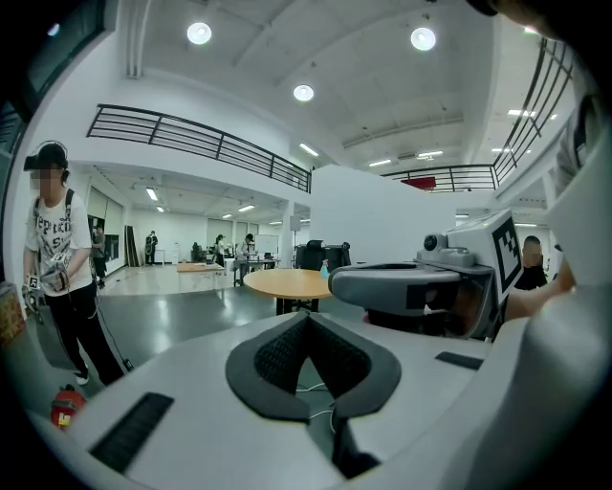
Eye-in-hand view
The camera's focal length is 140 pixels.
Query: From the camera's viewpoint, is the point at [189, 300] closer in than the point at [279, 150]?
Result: Yes.
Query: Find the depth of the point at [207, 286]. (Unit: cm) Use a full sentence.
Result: In camera coordinates, the point at [207, 286] has a depth of 305 centimeters.
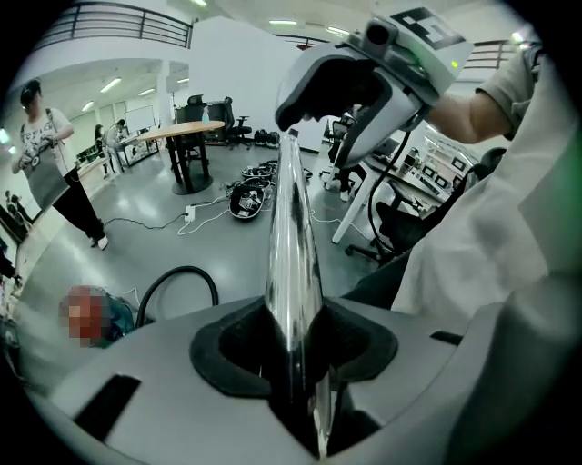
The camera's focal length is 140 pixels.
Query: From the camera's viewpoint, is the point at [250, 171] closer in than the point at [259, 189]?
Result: No.
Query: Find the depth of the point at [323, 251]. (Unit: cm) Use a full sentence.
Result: In camera coordinates, the point at [323, 251] has a depth of 119 centimeters.
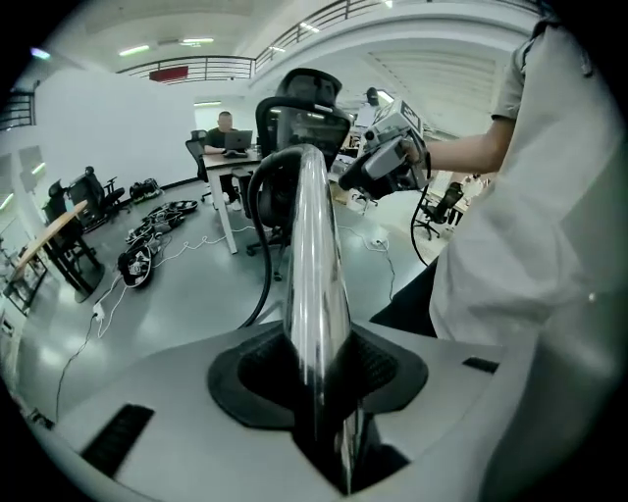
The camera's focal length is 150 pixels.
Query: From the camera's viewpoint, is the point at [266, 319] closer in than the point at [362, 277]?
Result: Yes.
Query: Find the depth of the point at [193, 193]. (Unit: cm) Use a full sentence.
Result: In camera coordinates, the point at [193, 193] has a depth of 230 centimeters.
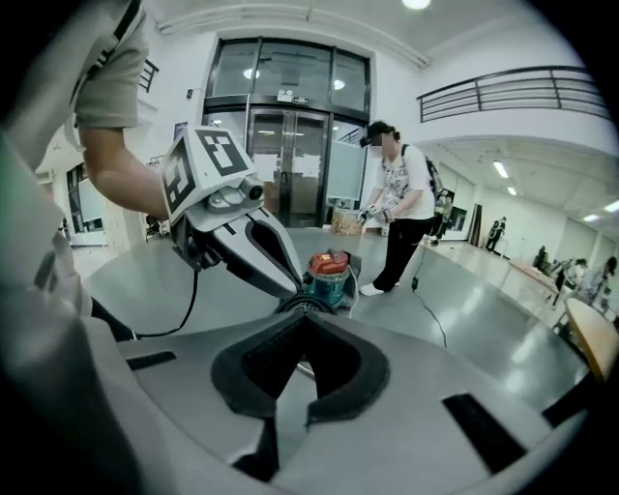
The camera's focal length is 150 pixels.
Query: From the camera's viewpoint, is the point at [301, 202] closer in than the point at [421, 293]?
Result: No.
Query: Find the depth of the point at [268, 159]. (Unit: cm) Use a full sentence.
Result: In camera coordinates, the point at [268, 159] has a depth of 268 centimeters.
